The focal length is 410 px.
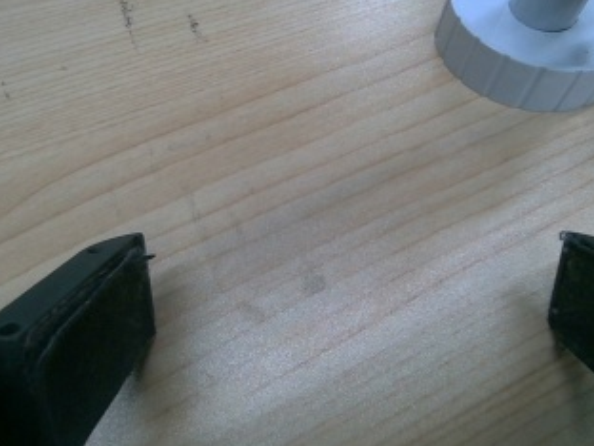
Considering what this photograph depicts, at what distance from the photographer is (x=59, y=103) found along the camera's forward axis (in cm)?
12.8

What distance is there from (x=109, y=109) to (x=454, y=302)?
0.112 metres

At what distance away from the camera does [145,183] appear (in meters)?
0.114

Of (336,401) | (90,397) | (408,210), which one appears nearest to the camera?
(90,397)

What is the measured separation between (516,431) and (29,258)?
12.0cm

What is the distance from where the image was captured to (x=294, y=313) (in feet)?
0.317

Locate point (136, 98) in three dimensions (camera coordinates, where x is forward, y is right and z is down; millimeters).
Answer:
(129, -50, -39)

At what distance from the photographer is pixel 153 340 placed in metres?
0.095

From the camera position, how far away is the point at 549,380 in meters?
0.088

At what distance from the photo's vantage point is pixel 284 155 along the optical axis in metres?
0.117

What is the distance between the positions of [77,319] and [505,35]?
0.129 metres

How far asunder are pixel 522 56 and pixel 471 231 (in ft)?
0.173

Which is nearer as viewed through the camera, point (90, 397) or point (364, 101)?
point (90, 397)

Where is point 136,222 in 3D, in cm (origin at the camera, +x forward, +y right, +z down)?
(10.9, -4.2, 0.0)

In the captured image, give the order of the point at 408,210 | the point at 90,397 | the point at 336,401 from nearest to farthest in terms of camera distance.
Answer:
1. the point at 90,397
2. the point at 336,401
3. the point at 408,210

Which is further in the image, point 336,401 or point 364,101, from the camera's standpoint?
point 364,101

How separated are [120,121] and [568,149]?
0.428 feet

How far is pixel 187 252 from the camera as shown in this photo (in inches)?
4.11

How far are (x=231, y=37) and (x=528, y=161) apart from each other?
10.1cm

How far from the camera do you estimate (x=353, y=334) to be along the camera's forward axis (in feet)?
0.308

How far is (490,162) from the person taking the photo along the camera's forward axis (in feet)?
0.374

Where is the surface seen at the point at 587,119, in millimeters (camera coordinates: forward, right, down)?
(120, 86, -31)
